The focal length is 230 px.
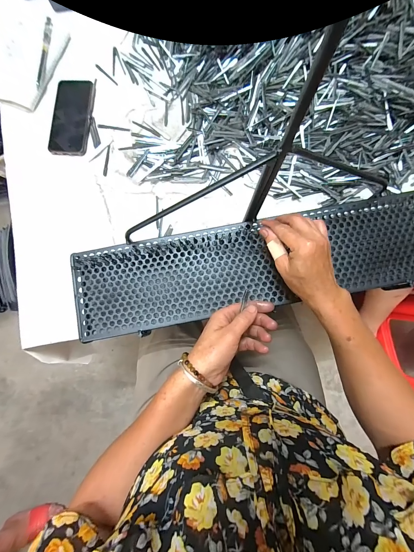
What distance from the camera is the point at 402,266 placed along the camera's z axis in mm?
370

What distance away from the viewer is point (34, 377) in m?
0.974

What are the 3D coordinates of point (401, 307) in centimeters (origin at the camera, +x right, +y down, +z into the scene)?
(63.9, 10.4, 76.4)

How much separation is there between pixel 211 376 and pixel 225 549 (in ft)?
0.441

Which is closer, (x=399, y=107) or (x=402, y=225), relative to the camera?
(x=402, y=225)

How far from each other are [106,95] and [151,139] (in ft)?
0.491

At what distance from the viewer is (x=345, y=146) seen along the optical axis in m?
0.455

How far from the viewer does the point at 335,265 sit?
366 mm

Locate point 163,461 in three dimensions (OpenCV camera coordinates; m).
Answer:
(-0.044, 0.189, 0.236)

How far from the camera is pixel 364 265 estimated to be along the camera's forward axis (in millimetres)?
365

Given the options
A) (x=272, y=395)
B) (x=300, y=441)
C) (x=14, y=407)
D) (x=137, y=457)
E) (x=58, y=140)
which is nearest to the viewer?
(x=300, y=441)

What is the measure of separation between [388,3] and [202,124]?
41.1cm

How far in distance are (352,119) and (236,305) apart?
433 mm

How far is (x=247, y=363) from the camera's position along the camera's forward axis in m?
0.440

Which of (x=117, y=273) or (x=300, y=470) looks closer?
(x=300, y=470)

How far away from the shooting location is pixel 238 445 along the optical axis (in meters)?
0.233

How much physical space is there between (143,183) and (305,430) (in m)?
0.474

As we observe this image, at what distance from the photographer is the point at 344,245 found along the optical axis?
36.9 centimetres

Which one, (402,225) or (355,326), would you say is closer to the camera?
(355,326)

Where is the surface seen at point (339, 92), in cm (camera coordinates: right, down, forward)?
(25.6, -35.4, 44.8)

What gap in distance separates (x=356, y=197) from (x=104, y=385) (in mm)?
1110

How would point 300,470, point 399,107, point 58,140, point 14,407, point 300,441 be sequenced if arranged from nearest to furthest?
point 300,470
point 300,441
point 399,107
point 58,140
point 14,407

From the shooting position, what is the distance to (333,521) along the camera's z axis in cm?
17.4
